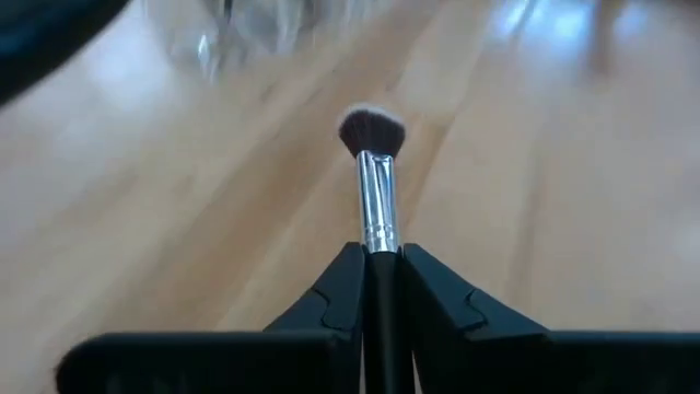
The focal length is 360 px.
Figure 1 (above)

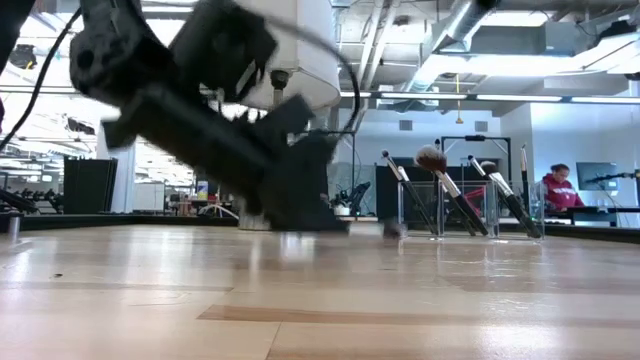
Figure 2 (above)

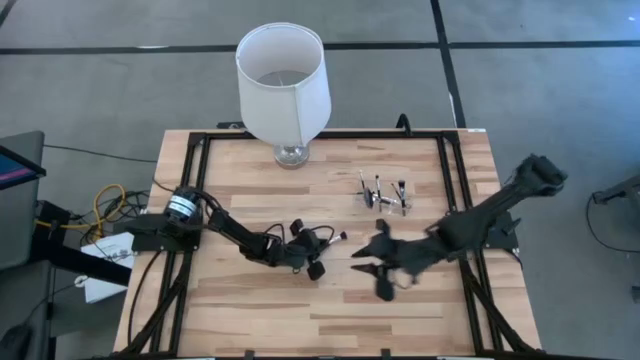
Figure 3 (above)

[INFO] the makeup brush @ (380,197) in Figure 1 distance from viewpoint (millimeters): 106
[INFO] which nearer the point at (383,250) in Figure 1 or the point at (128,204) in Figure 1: point at (383,250) in Figure 1
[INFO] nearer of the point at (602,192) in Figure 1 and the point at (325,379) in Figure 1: point at (325,379) in Figure 1
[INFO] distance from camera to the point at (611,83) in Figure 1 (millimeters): 224
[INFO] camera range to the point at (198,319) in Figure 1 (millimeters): 119
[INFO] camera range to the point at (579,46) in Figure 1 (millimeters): 255
